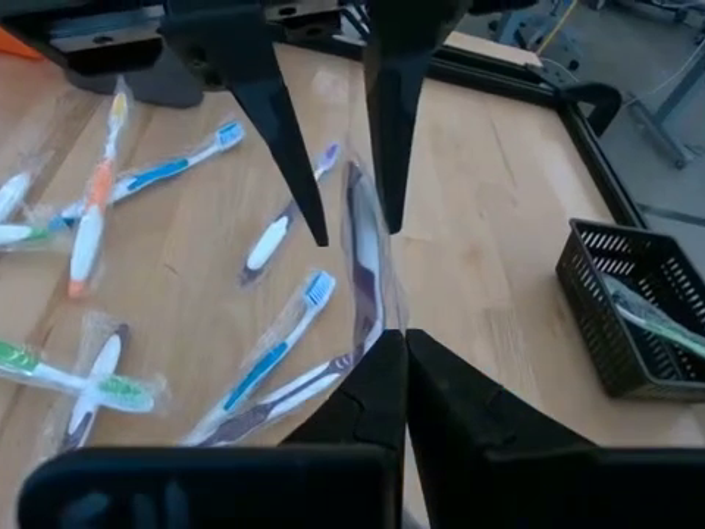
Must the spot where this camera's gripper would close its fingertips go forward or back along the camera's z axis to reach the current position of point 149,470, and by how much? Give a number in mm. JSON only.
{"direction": "back", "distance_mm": 74}

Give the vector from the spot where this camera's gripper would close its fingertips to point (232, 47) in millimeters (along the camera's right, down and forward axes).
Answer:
(-46, -82, 29)

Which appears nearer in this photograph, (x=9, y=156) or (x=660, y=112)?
(x=9, y=156)

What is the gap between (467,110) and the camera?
1.969 feet

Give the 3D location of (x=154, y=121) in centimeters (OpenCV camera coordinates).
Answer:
(-18.0, -13.1, 43.5)

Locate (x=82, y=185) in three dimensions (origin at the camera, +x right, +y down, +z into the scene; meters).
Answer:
(-0.206, -0.060, 0.364)

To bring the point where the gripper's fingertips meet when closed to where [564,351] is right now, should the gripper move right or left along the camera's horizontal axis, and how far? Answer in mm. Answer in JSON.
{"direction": "right", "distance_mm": 158}

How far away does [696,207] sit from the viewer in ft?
7.723

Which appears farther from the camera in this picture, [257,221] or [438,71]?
[438,71]

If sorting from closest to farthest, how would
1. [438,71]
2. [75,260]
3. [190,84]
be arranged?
[75,260], [190,84], [438,71]

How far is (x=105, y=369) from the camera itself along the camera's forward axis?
26.9cm

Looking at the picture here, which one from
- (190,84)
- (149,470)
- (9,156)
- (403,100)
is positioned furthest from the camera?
(190,84)

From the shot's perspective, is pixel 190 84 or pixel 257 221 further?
pixel 190 84

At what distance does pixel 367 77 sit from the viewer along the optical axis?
16.6 cm

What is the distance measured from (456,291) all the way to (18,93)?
0.414m

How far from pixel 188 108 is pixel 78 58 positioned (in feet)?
1.024

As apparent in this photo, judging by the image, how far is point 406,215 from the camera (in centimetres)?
43.6

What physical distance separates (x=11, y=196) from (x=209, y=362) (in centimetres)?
19.0

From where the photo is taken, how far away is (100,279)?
31.5 centimetres

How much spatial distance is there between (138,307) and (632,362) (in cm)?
33.4

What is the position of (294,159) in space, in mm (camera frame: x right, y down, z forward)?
(-19, -34, 153)

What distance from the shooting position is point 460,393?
0.072m

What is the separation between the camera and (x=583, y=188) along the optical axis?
1.794ft

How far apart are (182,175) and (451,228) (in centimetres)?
24.1

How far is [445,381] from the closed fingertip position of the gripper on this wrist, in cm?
3.2

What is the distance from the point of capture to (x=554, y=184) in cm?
53.8

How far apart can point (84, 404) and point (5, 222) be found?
0.153m
